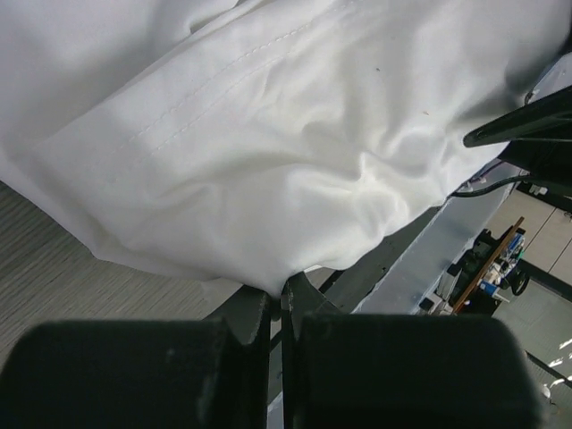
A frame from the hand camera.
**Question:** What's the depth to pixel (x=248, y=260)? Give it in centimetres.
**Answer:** 11.5

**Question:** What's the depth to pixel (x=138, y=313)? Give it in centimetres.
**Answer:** 17.9

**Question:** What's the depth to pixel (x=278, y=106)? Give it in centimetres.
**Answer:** 14.3

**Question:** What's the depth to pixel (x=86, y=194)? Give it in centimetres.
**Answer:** 11.2

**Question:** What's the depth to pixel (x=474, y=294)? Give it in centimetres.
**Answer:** 262.9

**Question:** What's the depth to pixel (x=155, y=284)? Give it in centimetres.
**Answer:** 17.8

